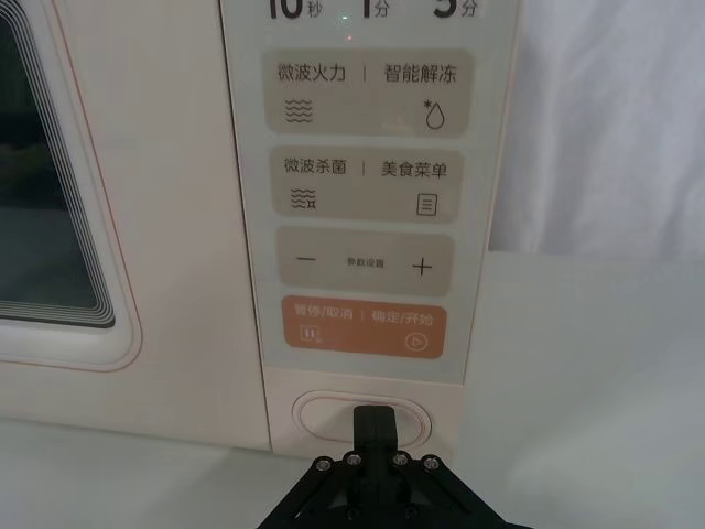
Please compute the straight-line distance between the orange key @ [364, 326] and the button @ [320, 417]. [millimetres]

Roughly 52 mm.

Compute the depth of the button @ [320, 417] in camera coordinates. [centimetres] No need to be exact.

Close to 18 cm.

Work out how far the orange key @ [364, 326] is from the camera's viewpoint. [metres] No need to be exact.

Estimated at 0.16 m.

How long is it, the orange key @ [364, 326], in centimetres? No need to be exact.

I'd say 6 cm.

